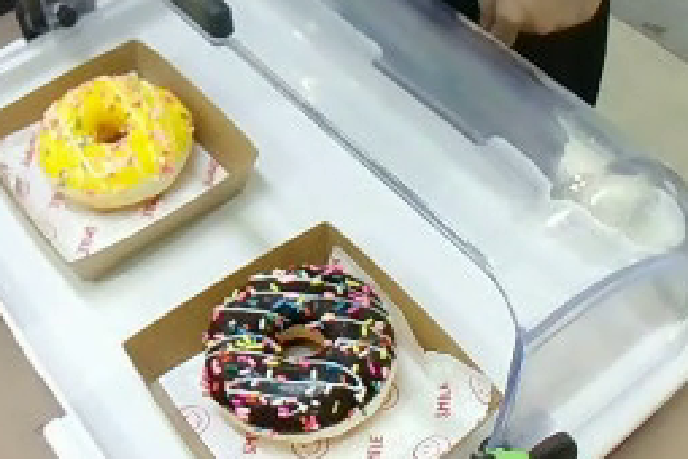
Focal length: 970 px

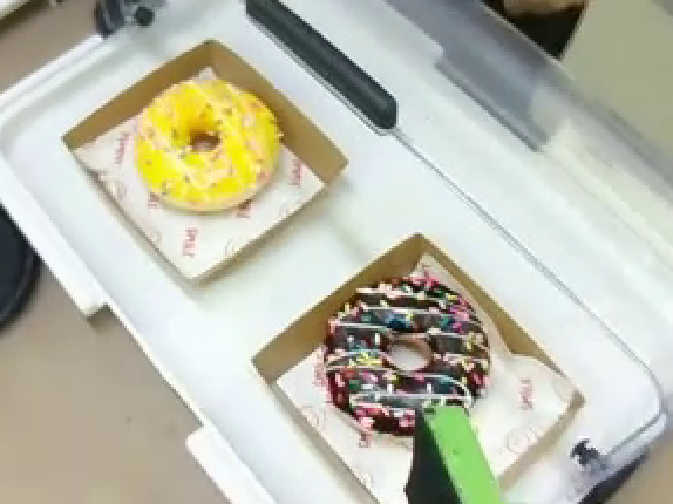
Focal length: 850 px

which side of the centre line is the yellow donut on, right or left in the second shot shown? left
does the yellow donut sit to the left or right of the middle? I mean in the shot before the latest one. left
